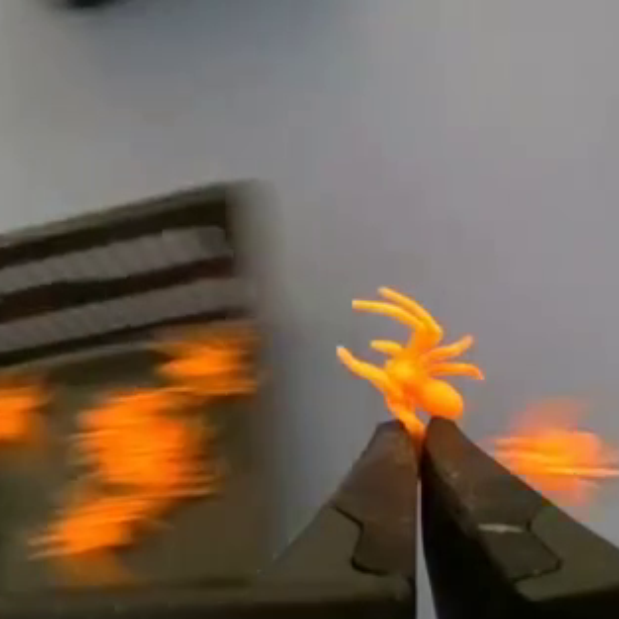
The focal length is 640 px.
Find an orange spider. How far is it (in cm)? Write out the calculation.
Position in the image: (552, 453)
Edges: (520, 417), (592, 489)
Size in the image = sqrt((592 - 520)^2 + (489 - 417)^2) = 102 px
Real size: about 2.8 cm
Distance from the camera = focal length * real size / size in the image = 640 * 2.8 / 102 = 17.6 cm
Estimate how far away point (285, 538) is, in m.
0.19
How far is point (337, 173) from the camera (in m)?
0.24
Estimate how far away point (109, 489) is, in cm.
19.7
